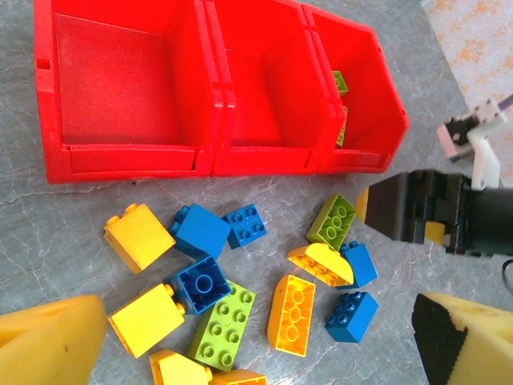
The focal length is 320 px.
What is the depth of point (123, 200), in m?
0.26
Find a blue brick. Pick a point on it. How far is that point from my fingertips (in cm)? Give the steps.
Where the fingertips would meet: at (256, 310), depth ≈ 9.4 cm
Blue brick: at (200, 285), depth ≈ 23.7 cm
Ahead = object depth - fingertip depth = 23.7 - 9.4 = 14.3 cm
Right of the fingertips ≈ -4.0 cm
Down from the fingertips ≈ 3.4 cm
Straight-line distance = √(ahead² + right² + down²) = √(14.3² + (-4.0)² + 3.4²) = 15.2 cm
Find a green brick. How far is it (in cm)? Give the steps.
Pixel: (214, 346)
Opposite edges: (202, 316), (242, 332)
Apparent span = √((242 - 202)² + (332 - 316)²) = 43 px
Real span ≈ 3.5 cm
Depth = focal length × real span / apparent span = 320 × 3.5 / 43 = 26.0 cm
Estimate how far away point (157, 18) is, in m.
0.31
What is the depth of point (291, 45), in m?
0.34
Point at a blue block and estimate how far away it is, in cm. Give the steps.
Pixel: (349, 320)
Opposite edges: (338, 341), (363, 292)
Apparent span = √((363 - 338)² + (341 - 292)²) = 55 px
Real span ≈ 5.4 cm
Depth = focal length × real span / apparent span = 320 × 5.4 / 55 = 31.4 cm
